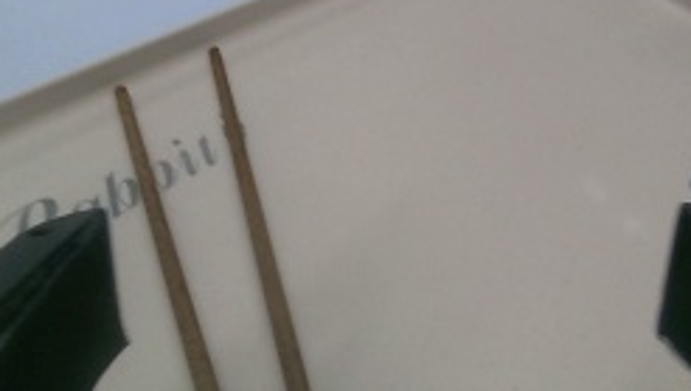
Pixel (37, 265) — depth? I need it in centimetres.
roughly 7.5cm
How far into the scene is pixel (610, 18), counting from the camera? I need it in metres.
roughly 0.309m
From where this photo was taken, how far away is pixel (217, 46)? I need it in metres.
roughly 0.248m
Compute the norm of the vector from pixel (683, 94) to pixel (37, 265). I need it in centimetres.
roughly 28.6cm
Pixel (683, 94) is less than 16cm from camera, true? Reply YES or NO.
NO
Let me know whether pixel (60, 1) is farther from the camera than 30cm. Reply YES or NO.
NO
